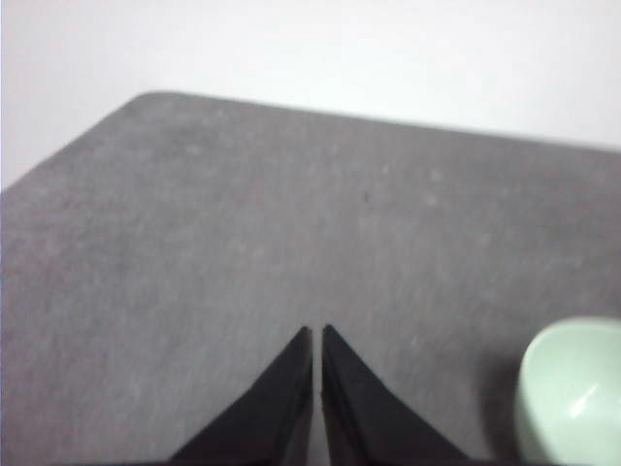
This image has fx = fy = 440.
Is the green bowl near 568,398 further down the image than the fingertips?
yes
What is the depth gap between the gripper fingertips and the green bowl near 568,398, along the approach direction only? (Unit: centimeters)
10.2 cm
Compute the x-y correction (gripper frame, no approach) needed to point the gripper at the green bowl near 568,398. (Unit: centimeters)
14.4 cm right; 10.9 cm down
